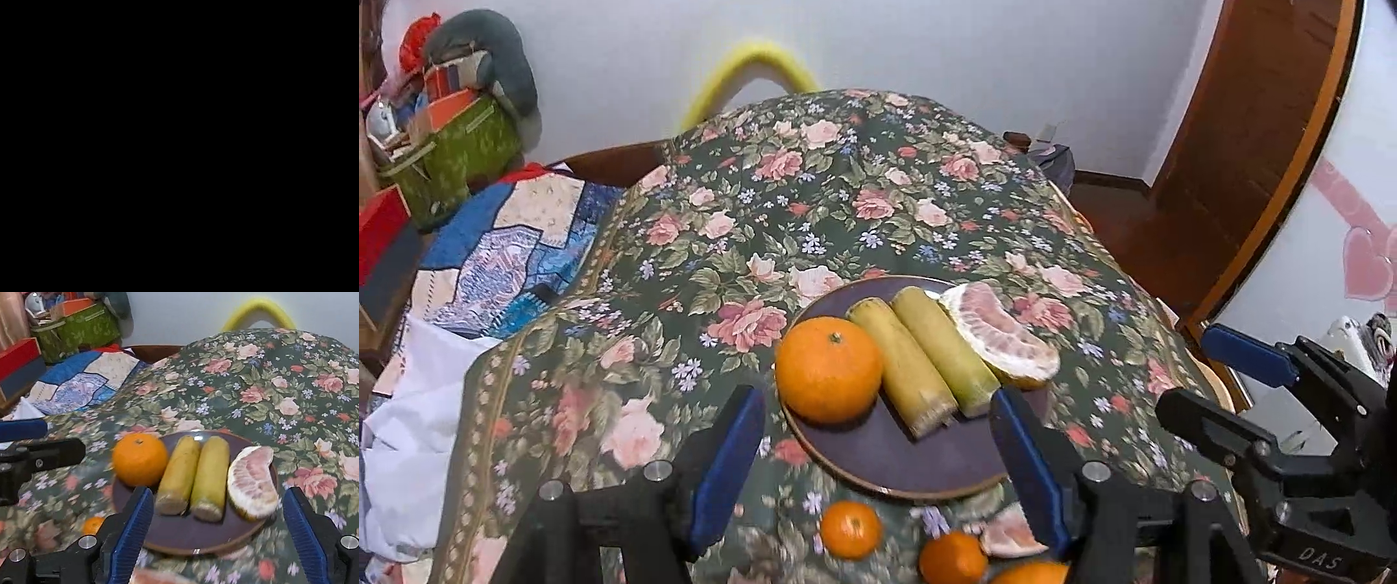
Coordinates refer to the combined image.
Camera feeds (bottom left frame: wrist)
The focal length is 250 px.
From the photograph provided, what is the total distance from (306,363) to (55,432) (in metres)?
0.541

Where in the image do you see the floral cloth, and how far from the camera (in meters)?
(327,412), 0.378 meters

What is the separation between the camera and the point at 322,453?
312mm

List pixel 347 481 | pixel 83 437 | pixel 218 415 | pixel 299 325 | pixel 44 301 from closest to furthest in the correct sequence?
pixel 347 481
pixel 83 437
pixel 218 415
pixel 299 325
pixel 44 301

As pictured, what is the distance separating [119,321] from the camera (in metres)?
1.680

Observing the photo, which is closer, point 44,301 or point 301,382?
point 301,382

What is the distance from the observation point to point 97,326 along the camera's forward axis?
1506mm

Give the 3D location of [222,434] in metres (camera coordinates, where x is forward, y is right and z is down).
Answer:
(0.355, 0.060, -0.005)

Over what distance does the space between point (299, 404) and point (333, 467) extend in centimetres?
15.5

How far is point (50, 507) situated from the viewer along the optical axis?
289 mm

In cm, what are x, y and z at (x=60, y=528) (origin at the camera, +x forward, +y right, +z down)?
(26.8, -14.4, 10.6)

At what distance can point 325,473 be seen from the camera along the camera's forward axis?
286 millimetres

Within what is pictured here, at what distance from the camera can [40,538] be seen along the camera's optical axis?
25.3cm

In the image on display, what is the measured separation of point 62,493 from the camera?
30.9 centimetres

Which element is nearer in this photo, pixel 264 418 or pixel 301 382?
pixel 264 418

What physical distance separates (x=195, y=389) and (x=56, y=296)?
1580 mm

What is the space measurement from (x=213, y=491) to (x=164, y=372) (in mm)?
442

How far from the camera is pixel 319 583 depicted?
6.0 cm
